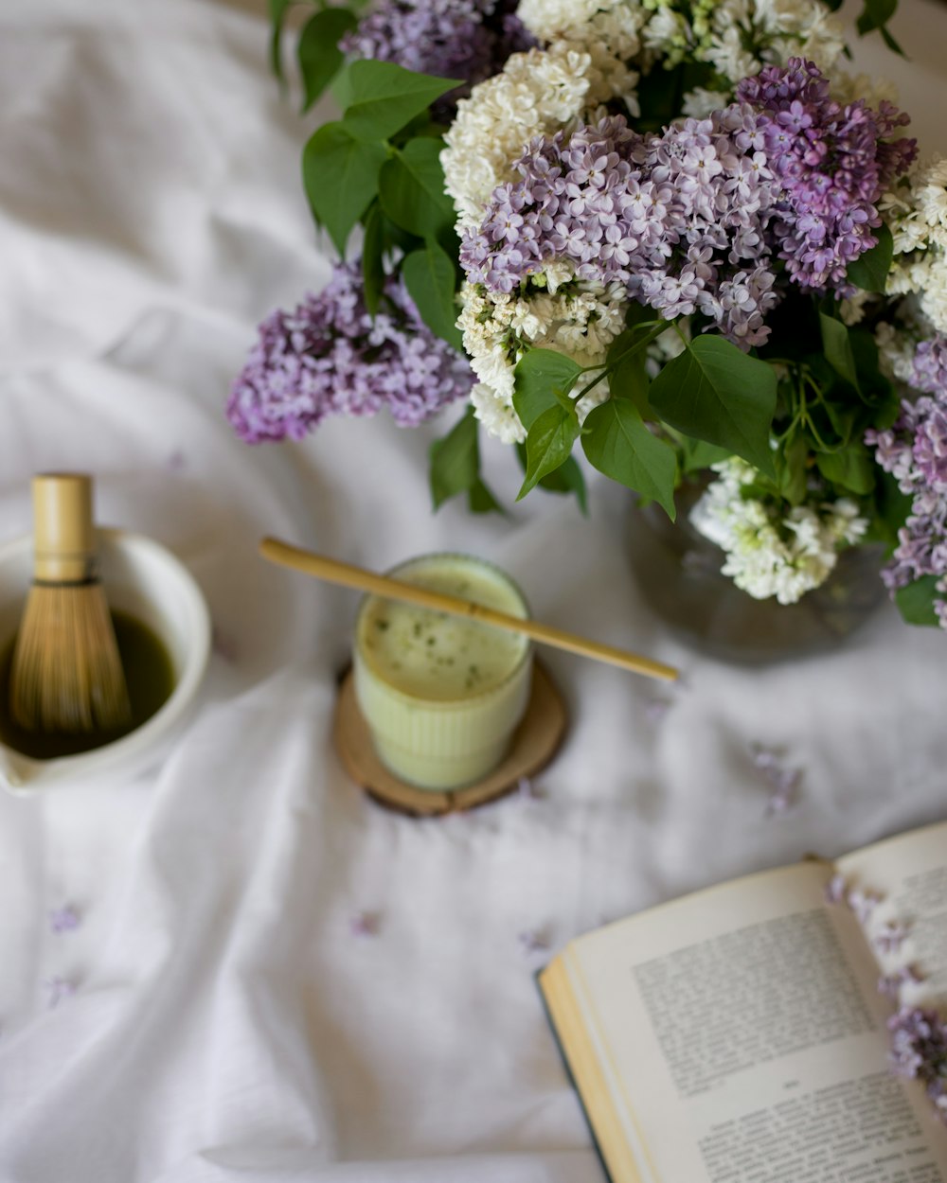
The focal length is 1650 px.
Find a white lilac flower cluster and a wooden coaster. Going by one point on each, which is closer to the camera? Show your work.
White lilac flower cluster: at (773, 535), depth ~ 58.4 cm
Wooden coaster: at (435, 803), depth ~ 72.9 cm
Comparison: 58.4 < 72.9
Closer to the camera: white lilac flower cluster
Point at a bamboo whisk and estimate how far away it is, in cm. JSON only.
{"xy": [66, 621], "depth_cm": 67.8}
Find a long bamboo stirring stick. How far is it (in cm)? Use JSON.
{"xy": [455, 606], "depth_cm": 68.1}
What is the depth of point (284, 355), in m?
0.595
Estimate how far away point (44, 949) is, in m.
0.683
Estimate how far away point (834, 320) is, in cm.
52.6
